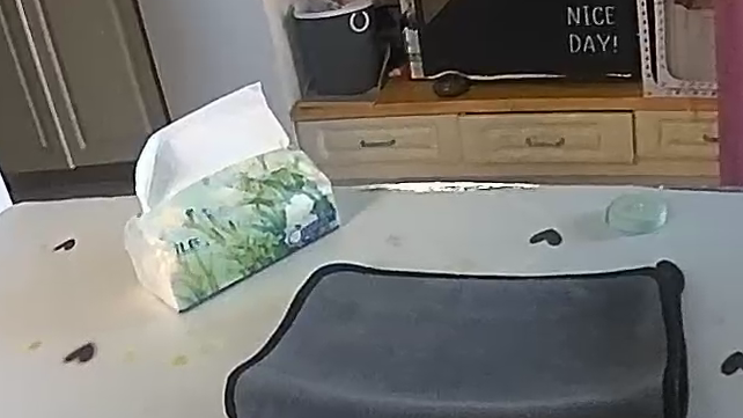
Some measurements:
the floral tissue pack at (227, 195) width across: 17.4 cm
the grey towel at (561, 367) vs the floral tissue pack at (227, 195) closest: the grey towel
